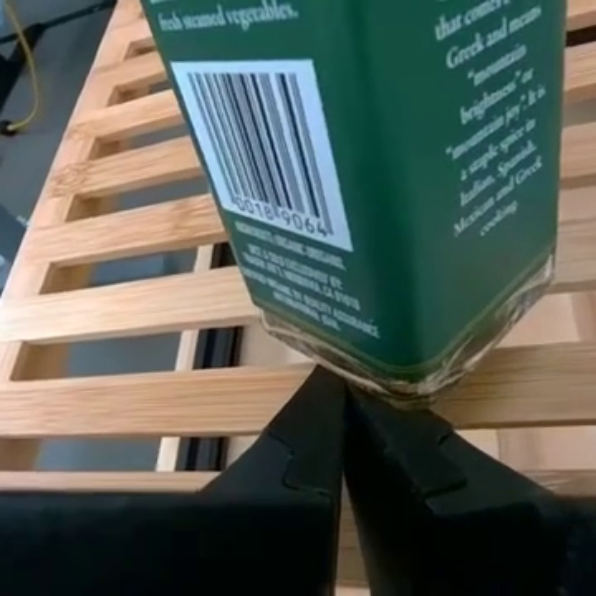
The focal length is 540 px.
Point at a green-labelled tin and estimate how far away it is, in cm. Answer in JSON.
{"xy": [371, 106], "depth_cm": 6.1}
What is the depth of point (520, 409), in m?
0.095
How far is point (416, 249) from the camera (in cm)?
7.1
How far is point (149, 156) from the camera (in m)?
0.167
